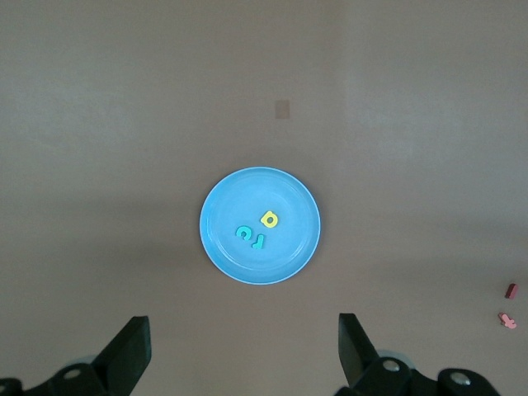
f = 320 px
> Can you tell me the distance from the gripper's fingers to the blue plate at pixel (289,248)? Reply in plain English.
0.390 m, roughly.
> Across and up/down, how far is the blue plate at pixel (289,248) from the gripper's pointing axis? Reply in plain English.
It's 0.050 m to the right and 0.053 m down in the gripper's frame.
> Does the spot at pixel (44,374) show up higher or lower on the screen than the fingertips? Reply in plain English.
In the shot, the spot at pixel (44,374) appears lower than the fingertips.
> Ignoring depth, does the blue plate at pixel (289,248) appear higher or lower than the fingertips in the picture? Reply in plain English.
In the picture, the blue plate at pixel (289,248) appears higher than the fingertips.
